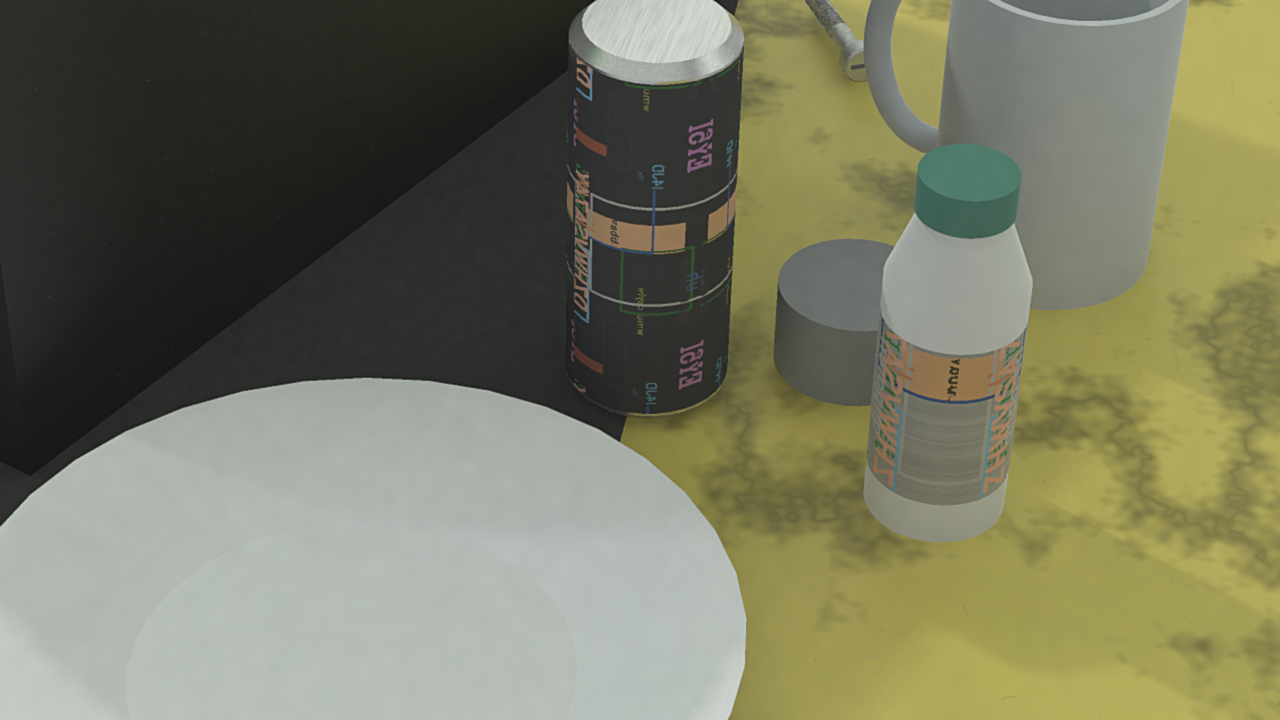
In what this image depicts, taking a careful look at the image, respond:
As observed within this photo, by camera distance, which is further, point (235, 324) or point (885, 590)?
point (235, 324)

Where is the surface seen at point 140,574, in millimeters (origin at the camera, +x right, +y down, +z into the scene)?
(-148, 64, 851)

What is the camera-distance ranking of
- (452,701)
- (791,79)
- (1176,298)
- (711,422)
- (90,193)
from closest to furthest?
(452,701) < (90,193) < (711,422) < (1176,298) < (791,79)

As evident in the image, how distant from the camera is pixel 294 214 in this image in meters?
0.971

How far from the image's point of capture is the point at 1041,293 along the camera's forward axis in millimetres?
978

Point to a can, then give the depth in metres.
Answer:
(651, 202), 0.871 metres

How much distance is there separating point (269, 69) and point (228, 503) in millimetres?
148

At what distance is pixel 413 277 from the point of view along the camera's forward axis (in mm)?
986

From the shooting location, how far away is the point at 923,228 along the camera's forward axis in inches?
32.76

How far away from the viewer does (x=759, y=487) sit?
904mm

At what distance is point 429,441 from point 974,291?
0.588ft

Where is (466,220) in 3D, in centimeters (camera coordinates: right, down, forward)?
(-6.1, -4.9, 101.4)

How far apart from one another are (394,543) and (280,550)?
0.113 ft

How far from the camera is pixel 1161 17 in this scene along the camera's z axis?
3.026 feet

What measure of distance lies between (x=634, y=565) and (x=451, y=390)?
3.62 inches

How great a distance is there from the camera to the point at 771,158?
1053mm

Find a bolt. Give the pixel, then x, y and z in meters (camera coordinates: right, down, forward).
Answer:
[841,39], at (0.077, -0.123, 1.101)

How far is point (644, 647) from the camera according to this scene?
82.6cm

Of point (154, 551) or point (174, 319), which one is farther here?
point (174, 319)
